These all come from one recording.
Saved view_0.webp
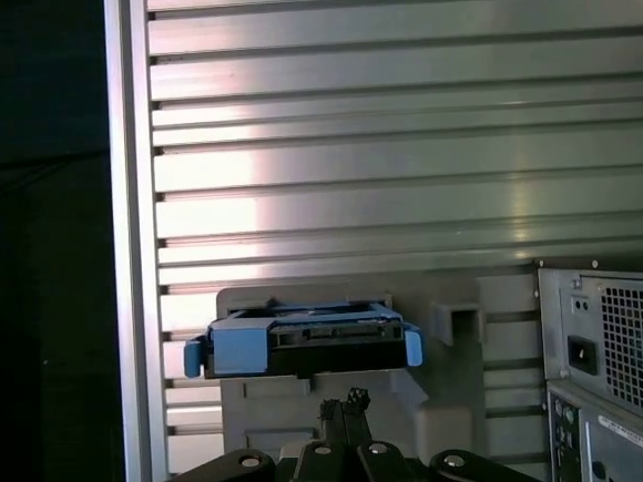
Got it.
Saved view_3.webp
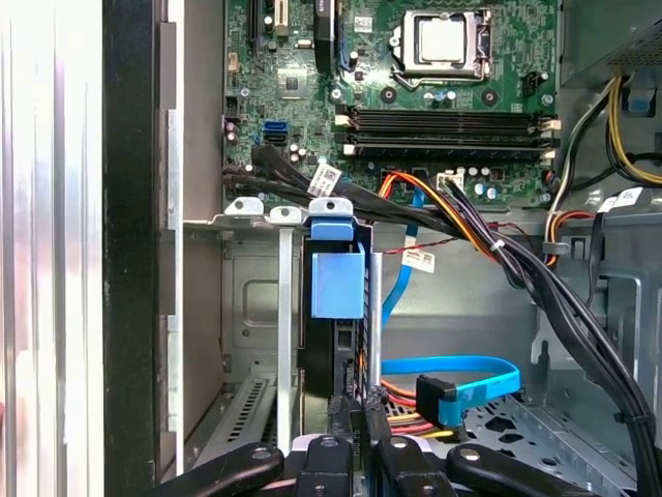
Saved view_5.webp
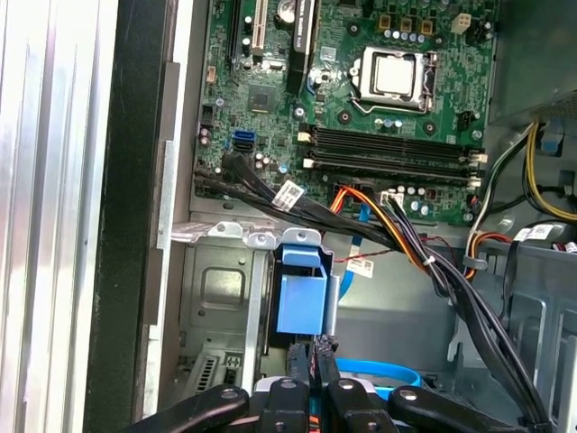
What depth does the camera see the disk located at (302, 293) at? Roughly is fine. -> 16 cm.
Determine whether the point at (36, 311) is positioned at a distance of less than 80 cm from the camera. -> Yes.
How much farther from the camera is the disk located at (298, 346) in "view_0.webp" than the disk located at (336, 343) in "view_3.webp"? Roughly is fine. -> 5 cm.
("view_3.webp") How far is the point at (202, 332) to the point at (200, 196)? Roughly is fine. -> 8 cm.
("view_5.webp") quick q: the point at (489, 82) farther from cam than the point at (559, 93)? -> Yes.
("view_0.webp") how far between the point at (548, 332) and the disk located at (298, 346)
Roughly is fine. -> 24 cm.
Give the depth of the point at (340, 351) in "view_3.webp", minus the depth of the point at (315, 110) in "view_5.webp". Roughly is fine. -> -13 cm.
